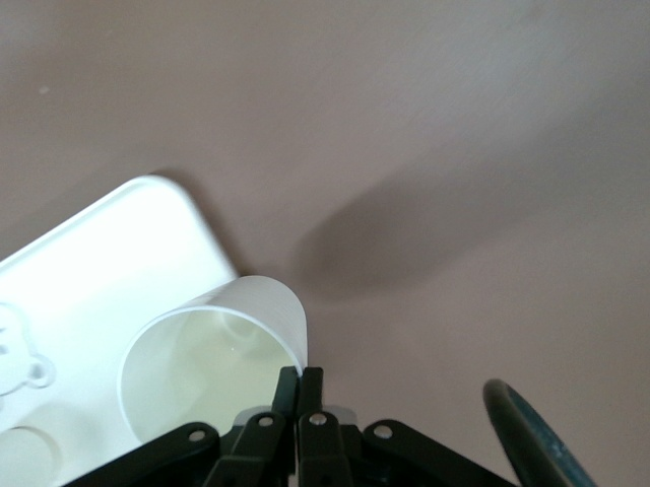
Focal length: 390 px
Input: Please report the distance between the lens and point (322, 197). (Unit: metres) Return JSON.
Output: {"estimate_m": 0.277}
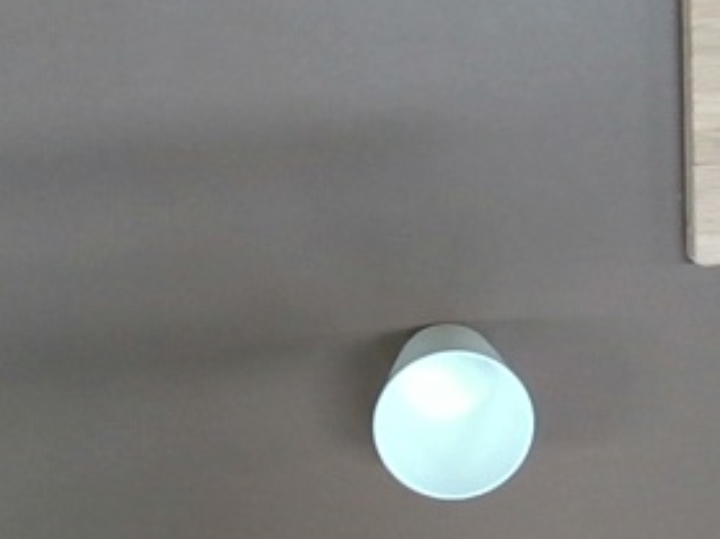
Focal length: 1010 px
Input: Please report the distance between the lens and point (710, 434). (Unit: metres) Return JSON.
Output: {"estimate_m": 0.564}
